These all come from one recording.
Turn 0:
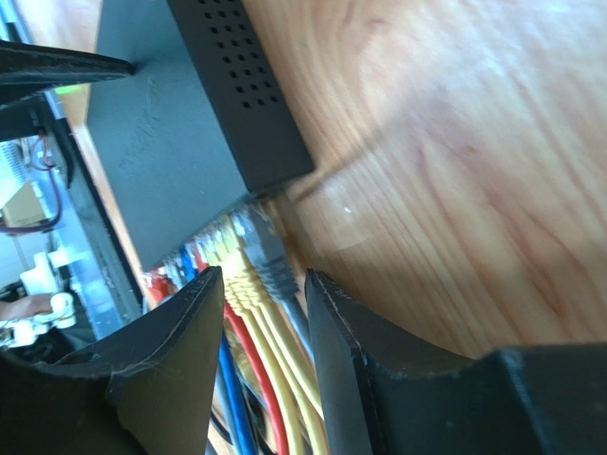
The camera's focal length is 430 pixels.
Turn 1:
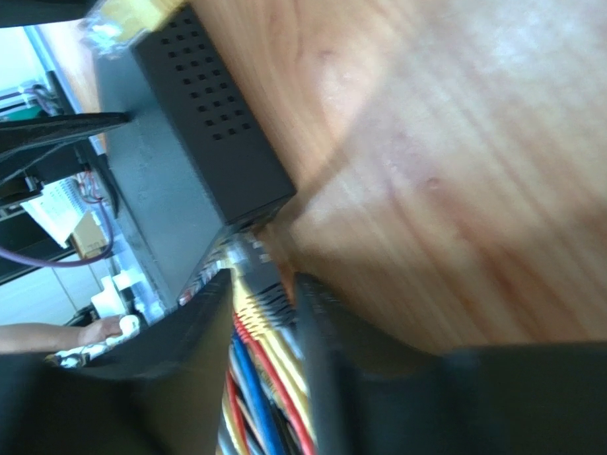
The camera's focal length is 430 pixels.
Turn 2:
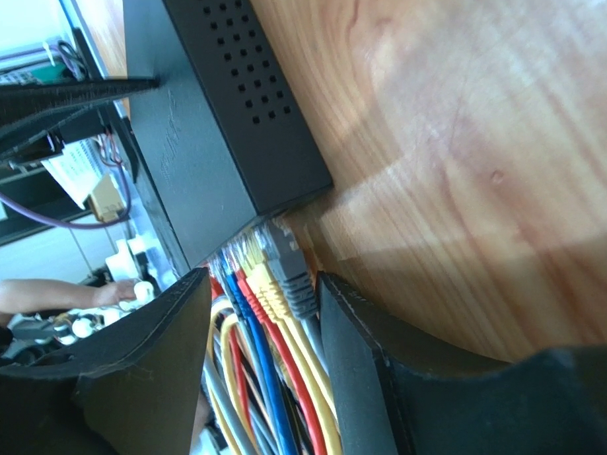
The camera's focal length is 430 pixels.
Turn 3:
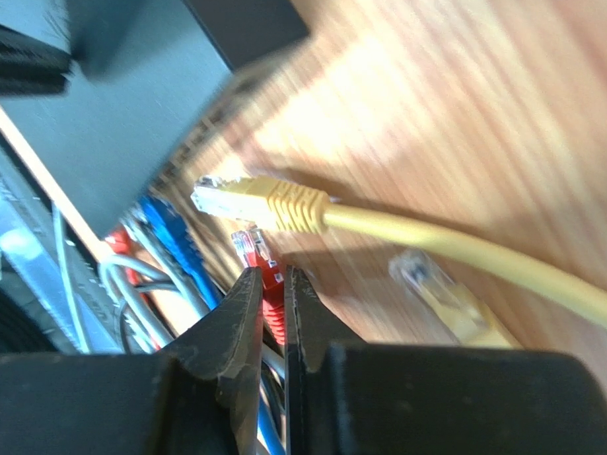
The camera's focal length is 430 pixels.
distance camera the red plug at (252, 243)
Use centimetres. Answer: 15.2
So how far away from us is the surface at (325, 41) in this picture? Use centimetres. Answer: 9.3
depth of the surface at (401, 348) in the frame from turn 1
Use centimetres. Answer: 7.6
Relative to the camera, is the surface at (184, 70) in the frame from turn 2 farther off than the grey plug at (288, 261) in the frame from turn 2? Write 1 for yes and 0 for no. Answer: 0
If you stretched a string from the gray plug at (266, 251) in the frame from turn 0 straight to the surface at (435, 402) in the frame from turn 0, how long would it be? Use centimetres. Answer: 9.9
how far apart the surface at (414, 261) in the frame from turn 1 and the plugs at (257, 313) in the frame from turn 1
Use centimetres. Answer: 7.7
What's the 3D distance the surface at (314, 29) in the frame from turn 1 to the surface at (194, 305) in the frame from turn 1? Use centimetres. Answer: 6.9
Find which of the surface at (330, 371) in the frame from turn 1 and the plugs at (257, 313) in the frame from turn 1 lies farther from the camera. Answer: plugs at (257, 313) in the frame from turn 1
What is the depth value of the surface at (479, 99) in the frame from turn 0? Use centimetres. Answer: 8.7
